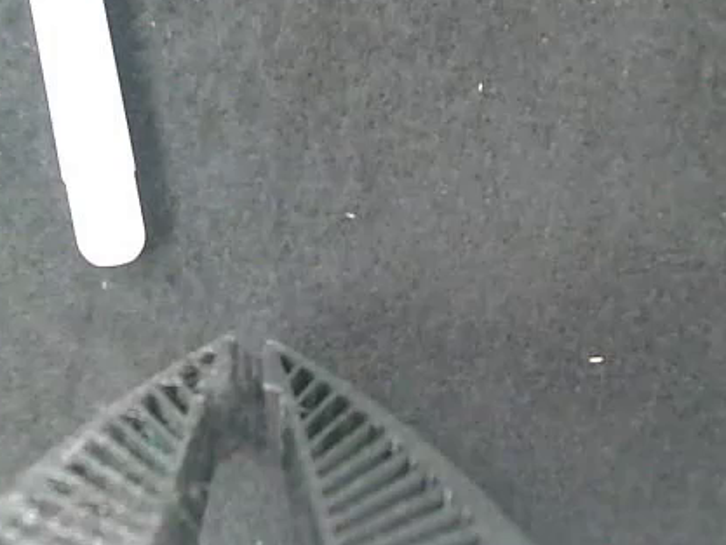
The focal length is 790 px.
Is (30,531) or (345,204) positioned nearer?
(30,531)

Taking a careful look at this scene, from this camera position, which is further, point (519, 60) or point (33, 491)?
point (519, 60)

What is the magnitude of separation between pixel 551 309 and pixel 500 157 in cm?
2.8

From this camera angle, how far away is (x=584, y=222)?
5.57 inches

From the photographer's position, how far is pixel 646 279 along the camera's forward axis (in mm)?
141

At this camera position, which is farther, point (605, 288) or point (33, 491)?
point (605, 288)

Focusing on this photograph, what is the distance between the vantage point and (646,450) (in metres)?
0.141

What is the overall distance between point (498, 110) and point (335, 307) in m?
0.045

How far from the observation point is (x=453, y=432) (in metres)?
0.141

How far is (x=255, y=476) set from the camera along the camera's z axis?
14.0 centimetres

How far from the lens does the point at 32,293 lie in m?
0.142

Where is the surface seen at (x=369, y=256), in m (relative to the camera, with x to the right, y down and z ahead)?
(0.001, -0.003, 0.141)

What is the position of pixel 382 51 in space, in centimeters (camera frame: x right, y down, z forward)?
(0.3, -4.0, 14.2)

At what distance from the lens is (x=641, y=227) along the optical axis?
0.141 meters

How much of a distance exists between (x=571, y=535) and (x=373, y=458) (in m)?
0.056

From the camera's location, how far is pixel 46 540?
84mm

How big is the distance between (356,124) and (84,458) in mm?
75

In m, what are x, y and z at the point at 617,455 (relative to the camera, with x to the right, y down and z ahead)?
(0.043, 0.031, 0.141)

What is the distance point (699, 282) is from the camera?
0.141 meters

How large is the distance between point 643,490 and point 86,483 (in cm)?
9.5
